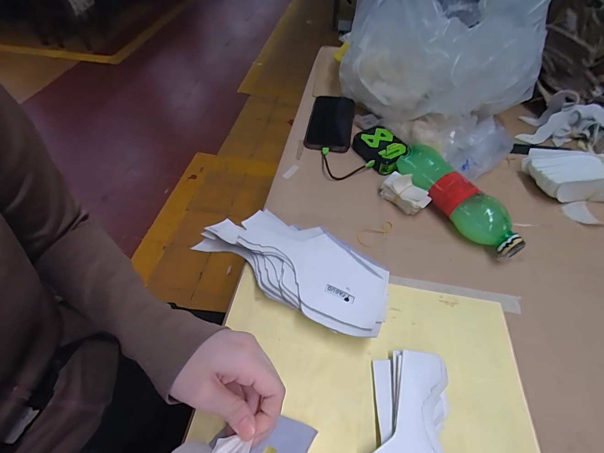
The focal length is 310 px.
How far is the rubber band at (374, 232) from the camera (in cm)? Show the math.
Edge pixels: (356, 238), (392, 227)
True span ≈ 5.3 cm
Apparent span = √((392 - 356)² + (238 - 227)²) = 38 px
Distance = focal length × true span / apparent span = 310 × 5.3 / 38 = 43.2 cm
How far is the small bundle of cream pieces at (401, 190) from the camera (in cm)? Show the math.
Edge pixels: (384, 178), (426, 206)
True span ≈ 7.4 cm
Apparent span = √((426 - 384)² + (206 - 178)²) = 50 px
Distance = focal length × true span / apparent span = 310 × 7.4 / 50 = 45.9 cm
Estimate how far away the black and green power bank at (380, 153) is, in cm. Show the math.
Edge pixels: (355, 134), (396, 169)
True span ≈ 9.1 cm
Apparent span = √((396 - 355)² + (169 - 134)²) = 54 px
Distance = focal length × true span / apparent span = 310 × 9.1 / 54 = 52.2 cm
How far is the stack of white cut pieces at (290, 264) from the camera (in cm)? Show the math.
Edge pixels: (206, 226), (385, 319)
True span ≈ 24.9 cm
Apparent span = √((385 - 206)² + (319 - 226)²) = 202 px
Distance = focal length × true span / apparent span = 310 × 24.9 / 202 = 38.2 cm
